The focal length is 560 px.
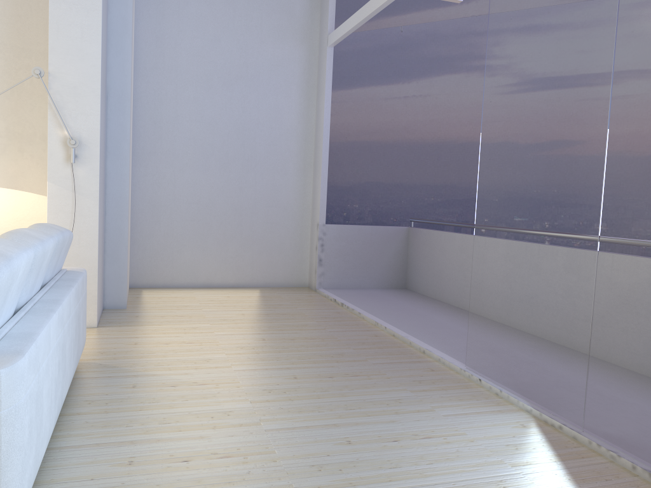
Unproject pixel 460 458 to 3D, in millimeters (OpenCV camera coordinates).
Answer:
(561, 891, 2340)

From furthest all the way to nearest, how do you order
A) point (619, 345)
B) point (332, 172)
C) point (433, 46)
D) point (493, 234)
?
1. point (332, 172)
2. point (433, 46)
3. point (493, 234)
4. point (619, 345)

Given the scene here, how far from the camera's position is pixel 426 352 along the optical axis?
394cm

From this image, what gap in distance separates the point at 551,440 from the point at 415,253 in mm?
4083

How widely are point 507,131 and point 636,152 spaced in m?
0.91

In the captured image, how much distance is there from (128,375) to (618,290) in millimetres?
2554

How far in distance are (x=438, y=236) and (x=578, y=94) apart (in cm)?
348

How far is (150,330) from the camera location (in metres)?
4.26

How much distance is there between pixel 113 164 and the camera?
4.89m

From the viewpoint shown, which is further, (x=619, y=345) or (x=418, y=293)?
(x=418, y=293)

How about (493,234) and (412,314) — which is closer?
(493,234)

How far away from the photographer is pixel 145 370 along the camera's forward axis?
330 centimetres

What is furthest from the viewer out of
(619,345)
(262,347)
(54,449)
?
(262,347)

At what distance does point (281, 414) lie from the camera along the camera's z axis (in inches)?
107

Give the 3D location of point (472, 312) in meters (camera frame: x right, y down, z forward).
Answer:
(0.90, 0.43, 3.47)

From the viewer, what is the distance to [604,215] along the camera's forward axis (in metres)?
2.49

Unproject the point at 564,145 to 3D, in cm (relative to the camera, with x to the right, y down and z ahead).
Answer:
(116, -48, 275)

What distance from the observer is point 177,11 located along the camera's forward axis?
6042 mm

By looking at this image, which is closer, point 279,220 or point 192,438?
point 192,438

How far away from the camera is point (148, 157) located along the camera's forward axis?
6.08m

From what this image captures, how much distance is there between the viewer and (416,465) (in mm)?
2258

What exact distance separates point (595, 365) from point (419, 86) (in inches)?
293

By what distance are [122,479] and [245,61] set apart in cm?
516
